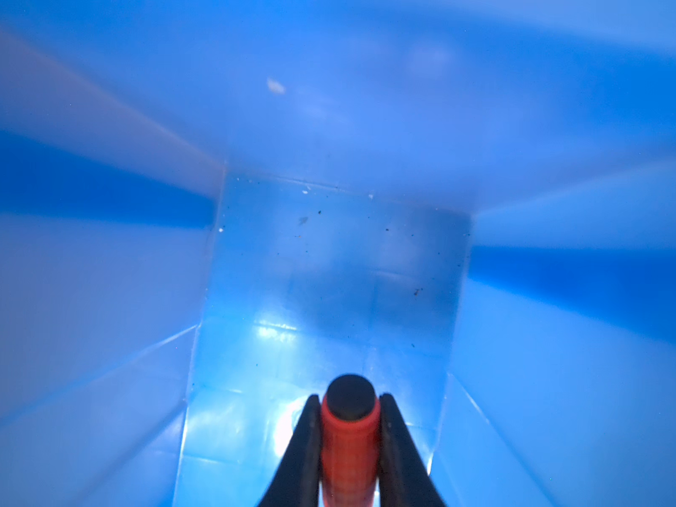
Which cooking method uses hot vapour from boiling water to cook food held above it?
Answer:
Steaming
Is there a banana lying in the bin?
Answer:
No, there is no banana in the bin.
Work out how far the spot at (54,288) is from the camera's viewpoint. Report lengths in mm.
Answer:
71
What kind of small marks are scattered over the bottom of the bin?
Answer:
Small dark and pale specks
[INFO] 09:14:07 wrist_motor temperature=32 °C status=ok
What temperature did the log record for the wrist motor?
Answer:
32 °C
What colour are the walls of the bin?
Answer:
The walls of the bin are blue.
